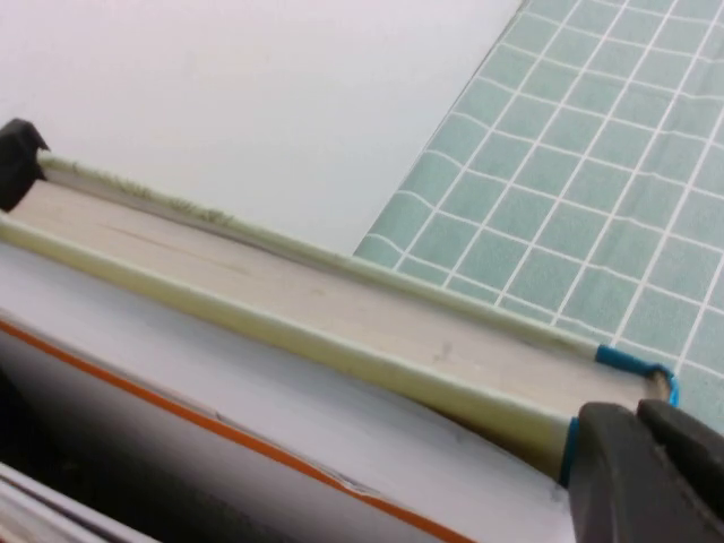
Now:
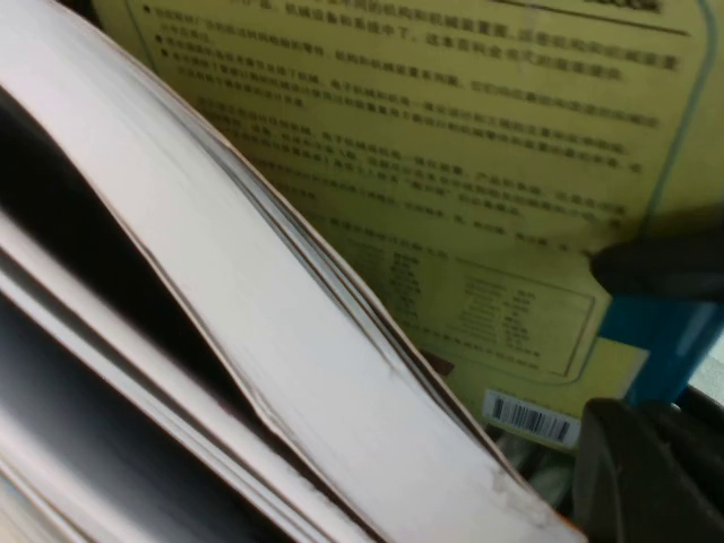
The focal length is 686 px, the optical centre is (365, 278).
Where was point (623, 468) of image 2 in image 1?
on the gripper
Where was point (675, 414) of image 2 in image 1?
on the gripper
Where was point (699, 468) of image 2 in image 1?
on the gripper
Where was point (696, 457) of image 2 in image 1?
on the gripper
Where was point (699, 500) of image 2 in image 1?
on the gripper
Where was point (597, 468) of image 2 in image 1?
on the gripper
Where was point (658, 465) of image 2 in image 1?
on the gripper
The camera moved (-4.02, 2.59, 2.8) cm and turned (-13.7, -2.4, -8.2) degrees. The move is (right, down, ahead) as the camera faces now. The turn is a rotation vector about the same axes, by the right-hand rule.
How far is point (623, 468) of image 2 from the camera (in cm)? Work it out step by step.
Match in image 1: it moves with the camera, so can't triangulate
Estimated depth ≈ 8.9 cm
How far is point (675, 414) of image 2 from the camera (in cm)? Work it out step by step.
Match in image 1: it moves with the camera, so can't triangulate
Estimated depth ≈ 10.7 cm
